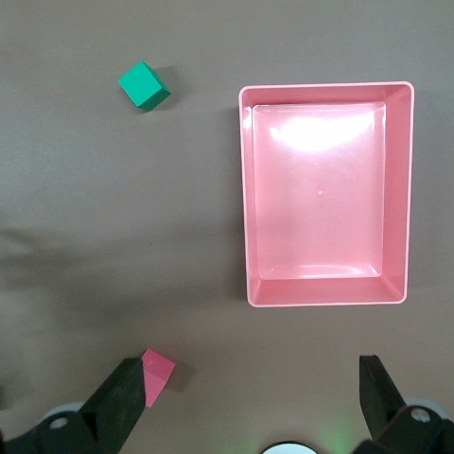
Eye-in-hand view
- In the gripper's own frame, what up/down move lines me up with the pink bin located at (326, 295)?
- 0.095 m down.
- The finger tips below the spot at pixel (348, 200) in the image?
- Yes.
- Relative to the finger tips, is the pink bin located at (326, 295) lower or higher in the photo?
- Higher.
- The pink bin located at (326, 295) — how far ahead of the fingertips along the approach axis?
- 0.410 m.
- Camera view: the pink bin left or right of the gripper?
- Right.
